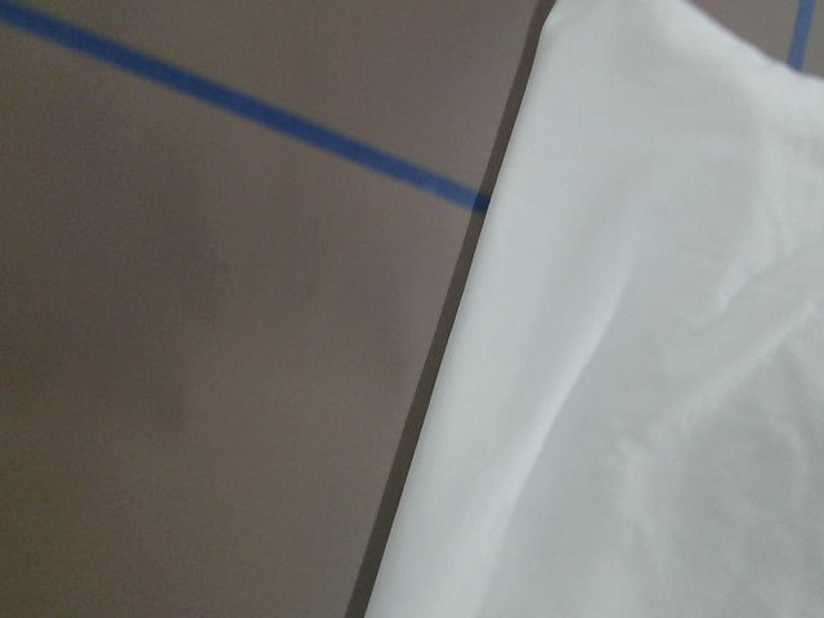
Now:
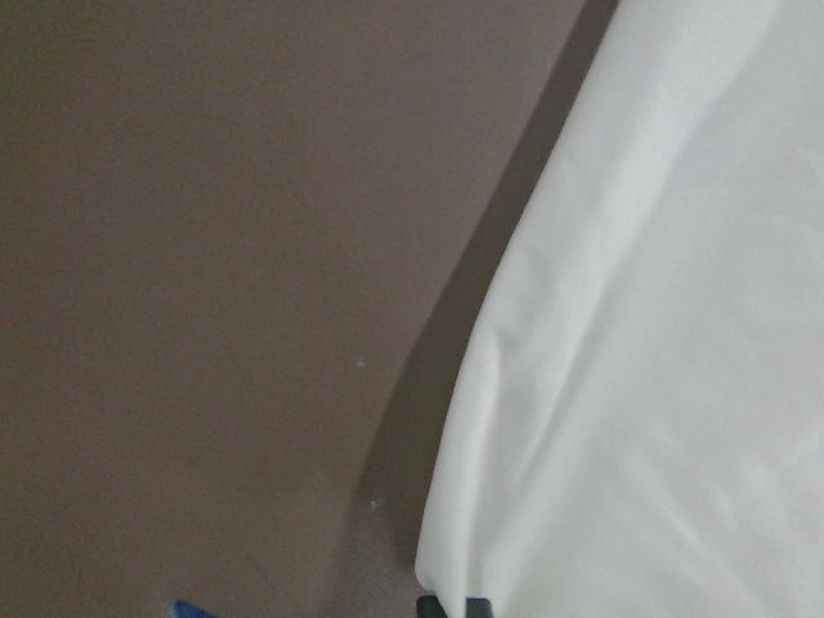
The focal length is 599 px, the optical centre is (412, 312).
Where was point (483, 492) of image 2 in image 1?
out of view
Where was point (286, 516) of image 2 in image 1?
out of view
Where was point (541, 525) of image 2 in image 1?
out of view
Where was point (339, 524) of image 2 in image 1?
out of view
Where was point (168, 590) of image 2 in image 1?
out of view
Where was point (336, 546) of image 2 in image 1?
out of view
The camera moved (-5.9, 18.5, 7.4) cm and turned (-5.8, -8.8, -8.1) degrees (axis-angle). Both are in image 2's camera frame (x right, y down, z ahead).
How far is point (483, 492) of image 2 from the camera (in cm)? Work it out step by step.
Same point in image 1: out of view, so can't triangulate
Estimated depth ≈ 16.4 cm
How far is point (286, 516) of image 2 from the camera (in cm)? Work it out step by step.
Same point in image 1: out of view, so can't triangulate
Estimated depth ≈ 17.1 cm
